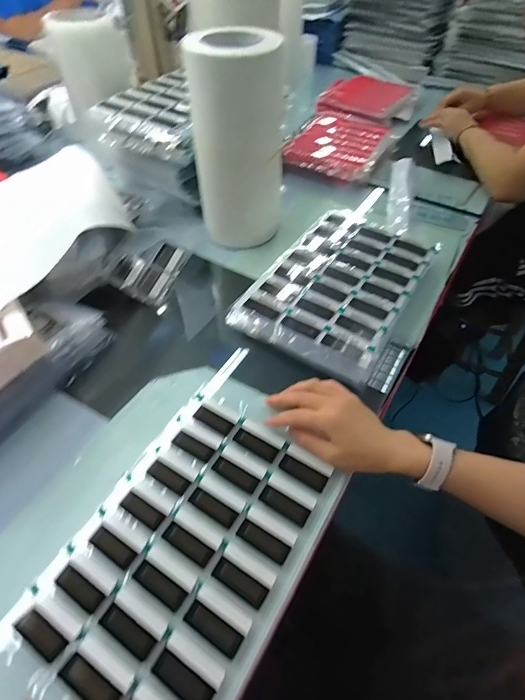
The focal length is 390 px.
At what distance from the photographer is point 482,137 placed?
0.88 meters

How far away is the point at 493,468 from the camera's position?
1.374 ft

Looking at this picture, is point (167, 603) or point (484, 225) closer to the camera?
point (167, 603)

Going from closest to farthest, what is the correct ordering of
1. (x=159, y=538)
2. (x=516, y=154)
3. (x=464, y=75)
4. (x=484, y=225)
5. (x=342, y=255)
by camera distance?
(x=159, y=538) → (x=342, y=255) → (x=516, y=154) → (x=484, y=225) → (x=464, y=75)

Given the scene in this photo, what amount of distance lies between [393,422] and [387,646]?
0.67 metres

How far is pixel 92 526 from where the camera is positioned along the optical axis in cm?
39.4

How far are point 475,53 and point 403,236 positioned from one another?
127.0cm

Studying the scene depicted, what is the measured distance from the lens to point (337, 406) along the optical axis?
426 mm

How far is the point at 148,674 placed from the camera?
1.050 feet

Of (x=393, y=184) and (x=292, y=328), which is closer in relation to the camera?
(x=292, y=328)

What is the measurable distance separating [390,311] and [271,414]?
0.739ft

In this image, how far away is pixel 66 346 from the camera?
0.51m

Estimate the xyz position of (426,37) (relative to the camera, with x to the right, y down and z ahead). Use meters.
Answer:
(0.560, -1.063, 1.332)

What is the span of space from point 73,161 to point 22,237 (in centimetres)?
23.6

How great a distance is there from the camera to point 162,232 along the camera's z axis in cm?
66.4

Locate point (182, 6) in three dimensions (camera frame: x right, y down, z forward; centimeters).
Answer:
(-17.7, -75.6, 86.0)

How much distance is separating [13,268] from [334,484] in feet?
1.49

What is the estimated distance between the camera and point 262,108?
0.56 meters

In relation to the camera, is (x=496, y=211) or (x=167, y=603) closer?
(x=167, y=603)

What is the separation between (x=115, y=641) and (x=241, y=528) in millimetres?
139

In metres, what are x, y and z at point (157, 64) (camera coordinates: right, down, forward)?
(-0.246, -0.667, 0.916)

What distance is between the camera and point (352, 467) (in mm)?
419

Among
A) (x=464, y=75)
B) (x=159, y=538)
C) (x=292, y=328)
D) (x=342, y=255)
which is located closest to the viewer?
(x=159, y=538)
